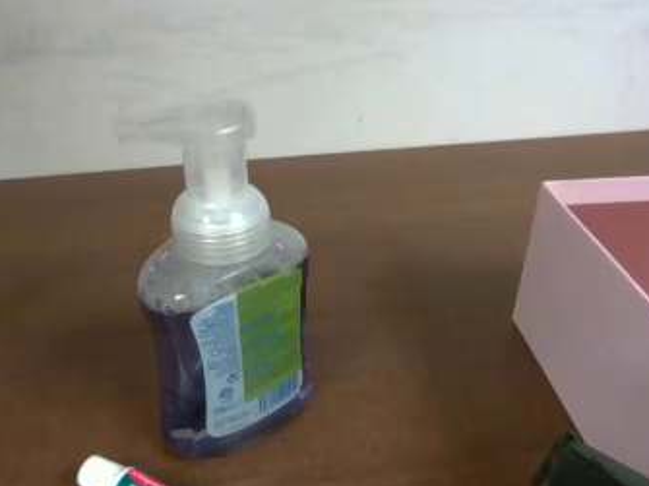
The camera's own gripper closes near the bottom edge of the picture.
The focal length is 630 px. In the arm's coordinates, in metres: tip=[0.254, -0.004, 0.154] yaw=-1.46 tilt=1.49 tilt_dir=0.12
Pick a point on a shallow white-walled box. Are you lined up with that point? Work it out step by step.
Shallow white-walled box: at (626, 324)
Spot straight below the gripper: below the picture
Error right in the picture ≈ 0.156 m
Error up in the picture ≈ 0.146 m
Picture right, in the arm's axes = (cos(yaw), sin(yaw)) = (cos(-1.46), sin(-1.46)) = (0.111, -0.994)
Picture up, in the arm's axes = (-sin(yaw), cos(yaw)) = (0.994, 0.111)
Move = error right * picture right + error up * picture up = 0.156 * (0.111, -0.994) + 0.146 * (0.994, 0.111) = (0.162, -0.139) m
Goal = tip + move = (0.254, -0.004) + (0.162, -0.139) = (0.416, -0.143) m
Length of the move = sqrt(0.162^2 + (-0.139)^2) = 0.213 m
Lined up (within 0.02 m)? 0.213 >= 0.02, so no
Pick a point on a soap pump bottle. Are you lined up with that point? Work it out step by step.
Soap pump bottle: at (223, 275)
Spot straight below the gripper: below the picture
Error right in the picture ≈ -0.011 m
Error up in the picture ≈ 0.151 m
Picture right, in the arm's axes = (cos(yaw), sin(yaw)) = (cos(-1.46), sin(-1.46)) = (0.111, -0.994)
Picture up, in the arm's axes = (-sin(yaw), cos(yaw)) = (0.994, 0.111)
Move = error right * picture right + error up * picture up = -0.011 * (0.111, -0.994) + 0.151 * (0.994, 0.111) = (0.149, 0.028) m
Goal = tip + move = (0.254, -0.004) + (0.149, 0.028) = (0.403, 0.024) m
Length of the move = sqrt(0.149^2 + 0.028^2) = 0.152 m
Lined up (within 0.02 m)? 0.152 >= 0.02, so no
